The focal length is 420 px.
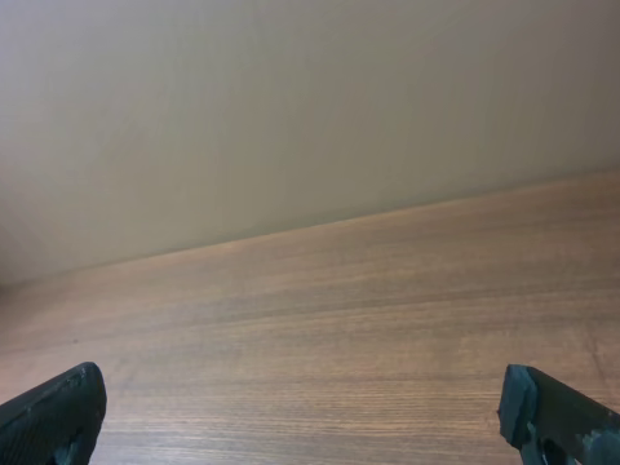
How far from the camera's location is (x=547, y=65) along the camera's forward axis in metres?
0.503

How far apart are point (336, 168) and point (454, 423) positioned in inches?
16.50

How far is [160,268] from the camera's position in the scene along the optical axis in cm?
73.8

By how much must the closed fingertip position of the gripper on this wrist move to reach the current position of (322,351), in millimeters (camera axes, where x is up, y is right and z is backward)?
(-80, 12, -306)

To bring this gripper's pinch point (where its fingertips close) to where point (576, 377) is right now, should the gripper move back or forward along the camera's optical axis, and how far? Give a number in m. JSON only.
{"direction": "forward", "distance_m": 0.195}

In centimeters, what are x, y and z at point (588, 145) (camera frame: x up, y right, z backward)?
(11.2, 35.9, -53.6)

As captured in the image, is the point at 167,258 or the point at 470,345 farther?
the point at 167,258

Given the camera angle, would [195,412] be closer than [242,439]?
No

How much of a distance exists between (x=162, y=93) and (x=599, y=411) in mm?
680

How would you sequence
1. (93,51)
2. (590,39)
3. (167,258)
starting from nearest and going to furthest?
(590,39), (93,51), (167,258)

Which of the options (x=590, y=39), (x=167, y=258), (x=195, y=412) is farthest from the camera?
(x=167, y=258)

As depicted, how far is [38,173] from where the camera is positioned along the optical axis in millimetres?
784

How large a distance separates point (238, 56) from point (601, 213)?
19.43 inches

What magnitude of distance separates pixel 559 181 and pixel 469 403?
0.379 metres

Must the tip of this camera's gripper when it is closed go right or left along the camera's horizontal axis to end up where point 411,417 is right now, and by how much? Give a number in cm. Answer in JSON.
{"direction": "right", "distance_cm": 7.4}

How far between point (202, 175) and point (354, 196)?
256 millimetres

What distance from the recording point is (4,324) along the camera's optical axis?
2.420 ft

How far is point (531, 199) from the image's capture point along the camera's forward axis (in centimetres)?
53.1

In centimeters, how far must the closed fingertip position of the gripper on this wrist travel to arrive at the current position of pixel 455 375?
26.9

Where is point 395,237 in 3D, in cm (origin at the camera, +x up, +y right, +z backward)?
(-0.6, 11.4, -55.9)

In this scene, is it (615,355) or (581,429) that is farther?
(615,355)

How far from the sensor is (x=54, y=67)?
663mm

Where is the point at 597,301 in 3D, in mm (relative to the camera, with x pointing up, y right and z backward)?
(-57, 238, -345)

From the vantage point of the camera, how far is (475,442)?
0.273 meters

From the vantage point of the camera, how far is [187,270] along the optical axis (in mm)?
686

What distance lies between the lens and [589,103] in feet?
1.681

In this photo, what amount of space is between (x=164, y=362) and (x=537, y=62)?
0.565 meters
